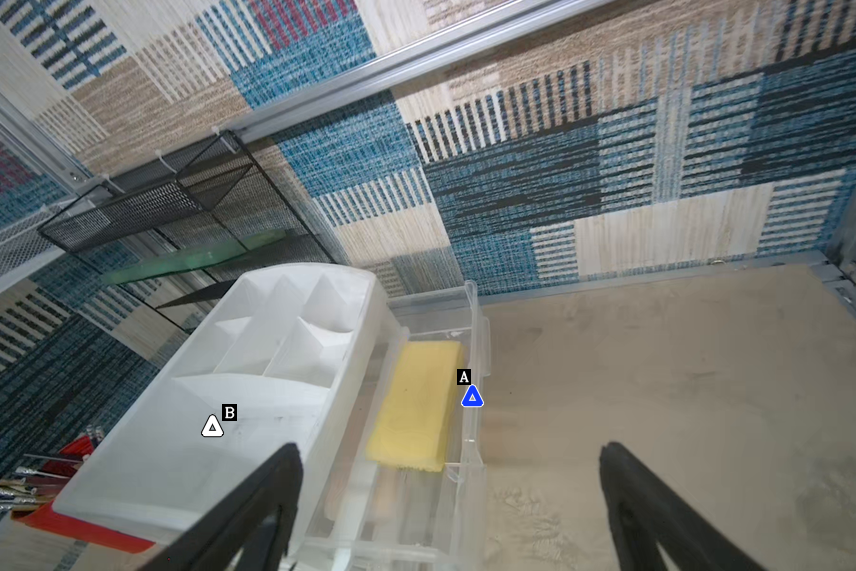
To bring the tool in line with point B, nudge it left.
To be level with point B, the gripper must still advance 16.0 cm.
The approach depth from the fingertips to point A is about 15.6 cm.
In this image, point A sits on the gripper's right.
